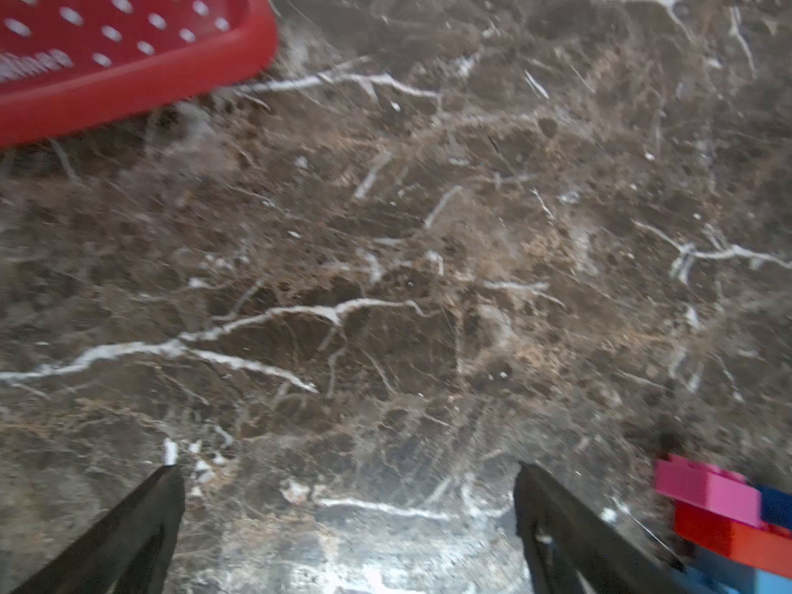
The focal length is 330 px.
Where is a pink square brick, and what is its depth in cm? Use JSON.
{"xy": [696, 483], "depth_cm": 19.6}
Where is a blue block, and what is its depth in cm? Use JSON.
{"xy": [736, 572], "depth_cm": 19.7}
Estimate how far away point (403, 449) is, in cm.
20.8
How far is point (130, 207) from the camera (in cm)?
21.7
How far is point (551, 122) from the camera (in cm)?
26.0
